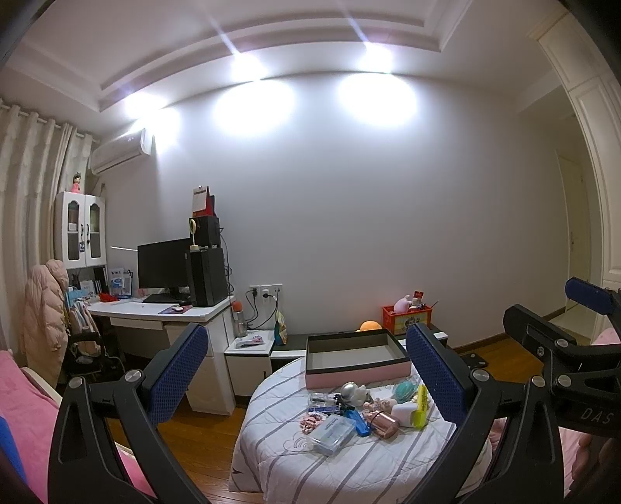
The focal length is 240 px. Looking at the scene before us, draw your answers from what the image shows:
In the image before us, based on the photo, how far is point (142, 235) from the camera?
175.9 centimetres

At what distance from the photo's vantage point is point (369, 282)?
1683 millimetres

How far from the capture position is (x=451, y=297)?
5.437ft

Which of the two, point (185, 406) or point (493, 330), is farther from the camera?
point (493, 330)

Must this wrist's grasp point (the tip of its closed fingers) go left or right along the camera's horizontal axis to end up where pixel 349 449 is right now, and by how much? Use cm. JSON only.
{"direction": "right", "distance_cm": 7.9}

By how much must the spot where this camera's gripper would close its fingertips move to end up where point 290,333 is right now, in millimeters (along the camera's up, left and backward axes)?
(-550, 105, -1590)

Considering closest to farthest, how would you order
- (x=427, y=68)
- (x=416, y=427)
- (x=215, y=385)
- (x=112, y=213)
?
(x=416, y=427)
(x=215, y=385)
(x=427, y=68)
(x=112, y=213)

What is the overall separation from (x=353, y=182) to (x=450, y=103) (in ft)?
4.409

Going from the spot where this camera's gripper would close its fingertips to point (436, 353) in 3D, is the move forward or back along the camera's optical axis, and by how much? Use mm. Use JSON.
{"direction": "back", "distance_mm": 50}

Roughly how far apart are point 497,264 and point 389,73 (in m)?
1.979

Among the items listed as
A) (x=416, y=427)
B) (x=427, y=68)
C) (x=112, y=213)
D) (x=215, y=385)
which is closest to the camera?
(x=416, y=427)

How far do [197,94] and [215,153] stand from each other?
0.737m

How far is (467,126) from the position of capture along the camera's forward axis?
1587 mm

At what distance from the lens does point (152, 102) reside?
1568 mm

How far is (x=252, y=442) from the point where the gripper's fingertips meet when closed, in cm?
40.9

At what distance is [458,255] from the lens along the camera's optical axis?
164.4 cm

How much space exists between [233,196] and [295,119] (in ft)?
2.536

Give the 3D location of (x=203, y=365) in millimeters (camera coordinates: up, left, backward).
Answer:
(-649, 591, -1210)

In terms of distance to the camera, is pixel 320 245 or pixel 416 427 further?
pixel 320 245

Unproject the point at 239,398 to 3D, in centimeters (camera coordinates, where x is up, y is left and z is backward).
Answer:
(-97.9, 44.3, -137.7)

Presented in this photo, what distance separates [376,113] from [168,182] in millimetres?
1822

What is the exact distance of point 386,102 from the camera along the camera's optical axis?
162.0cm

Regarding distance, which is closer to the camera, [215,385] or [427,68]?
[215,385]

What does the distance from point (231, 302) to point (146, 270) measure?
2.504 ft

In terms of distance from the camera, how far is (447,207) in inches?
64.38

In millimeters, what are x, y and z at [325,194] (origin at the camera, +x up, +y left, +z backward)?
(434, -150, -1672)

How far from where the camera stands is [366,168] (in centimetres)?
165.3
